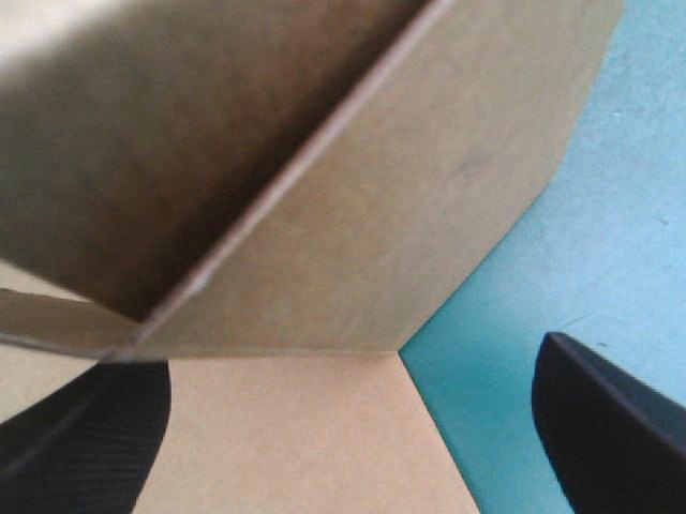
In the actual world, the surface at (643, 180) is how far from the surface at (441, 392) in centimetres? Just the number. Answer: 12.3
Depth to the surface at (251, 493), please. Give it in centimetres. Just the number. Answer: 23.9
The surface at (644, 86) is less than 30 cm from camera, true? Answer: Yep.
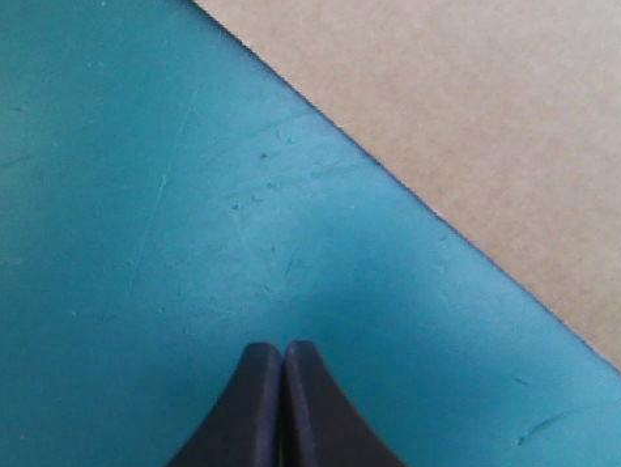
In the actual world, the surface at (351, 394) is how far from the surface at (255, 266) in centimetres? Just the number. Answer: 4.0
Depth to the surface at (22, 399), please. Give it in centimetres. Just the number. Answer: 17.0
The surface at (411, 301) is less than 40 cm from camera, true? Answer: Yep.
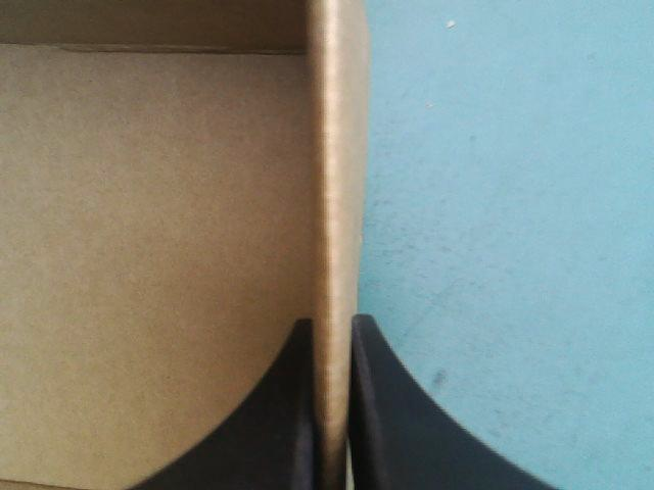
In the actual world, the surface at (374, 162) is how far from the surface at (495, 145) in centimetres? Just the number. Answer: 7.4
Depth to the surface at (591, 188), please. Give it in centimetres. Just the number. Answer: 30.8
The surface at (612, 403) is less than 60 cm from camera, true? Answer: Yep.
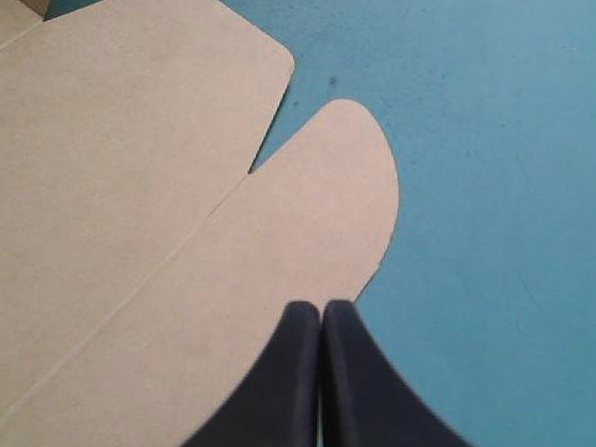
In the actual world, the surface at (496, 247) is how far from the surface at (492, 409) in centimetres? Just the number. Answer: 10.5
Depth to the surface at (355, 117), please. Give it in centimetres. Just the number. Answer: 43.7
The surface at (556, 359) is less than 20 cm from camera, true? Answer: Nope.
